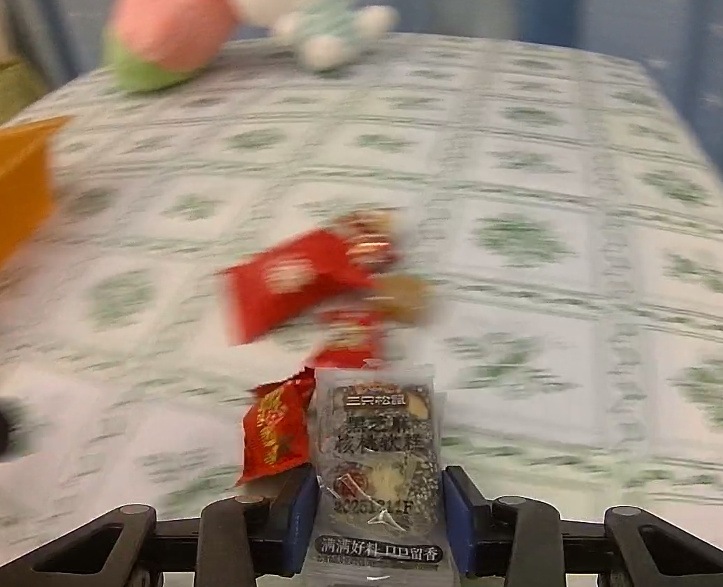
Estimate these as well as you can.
Q: Depth of the grey snack packet at 376,463 from the viewer? (Unit: mm)
A: 136 mm
Q: camera to the point at 615,106 distance pls
(Unit: mm)
A: 411 mm
Q: Looking at this photo, what's the depth of the point at 578,104? (Unit: mm)
A: 415 mm
Q: depth from camera for the point at 596,5
(Unit: mm)
A: 577 mm
Q: How far back from the lens is the point at 62,308? (Unit: mm)
A: 261 mm
